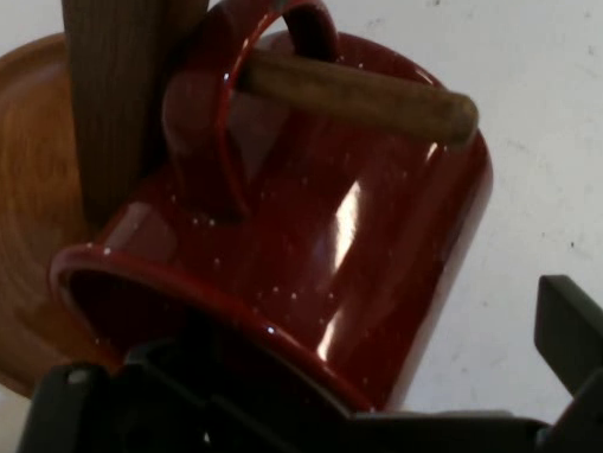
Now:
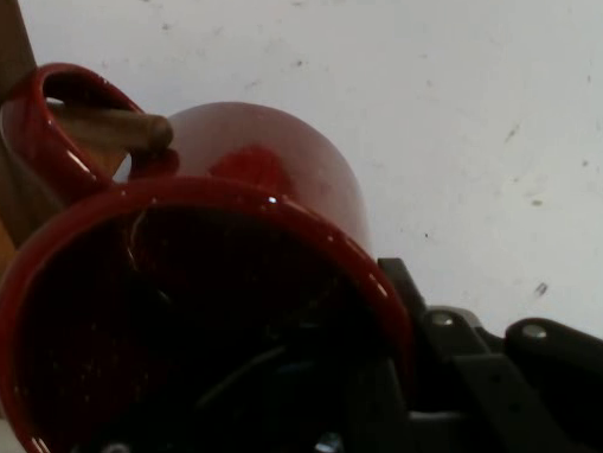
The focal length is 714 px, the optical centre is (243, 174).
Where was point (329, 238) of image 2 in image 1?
moved
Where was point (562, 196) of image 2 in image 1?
out of view
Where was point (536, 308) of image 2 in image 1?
out of view
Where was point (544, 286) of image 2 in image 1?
out of view
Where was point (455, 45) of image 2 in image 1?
out of view
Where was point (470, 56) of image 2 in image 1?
out of view
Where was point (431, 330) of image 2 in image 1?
on the gripper
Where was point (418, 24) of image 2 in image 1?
out of view
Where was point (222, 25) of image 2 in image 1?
out of view
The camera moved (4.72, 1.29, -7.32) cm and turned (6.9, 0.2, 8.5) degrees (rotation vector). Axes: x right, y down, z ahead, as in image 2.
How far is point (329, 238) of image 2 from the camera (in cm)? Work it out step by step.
In image 1: it moved, so can't triangulate
Depth by eye ≈ 13.1 cm
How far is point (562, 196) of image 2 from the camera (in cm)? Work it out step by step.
In image 1: out of view, so can't triangulate
Depth by eye ≈ 39.2 cm
